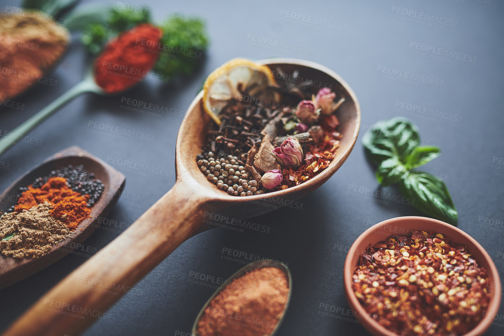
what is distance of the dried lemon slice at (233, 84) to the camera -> 8 inches
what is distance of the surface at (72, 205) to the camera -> 7 inches
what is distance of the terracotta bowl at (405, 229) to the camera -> 7 inches
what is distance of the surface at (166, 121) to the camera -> 9 inches
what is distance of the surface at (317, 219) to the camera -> 8 inches
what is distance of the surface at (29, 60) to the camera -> 10 inches
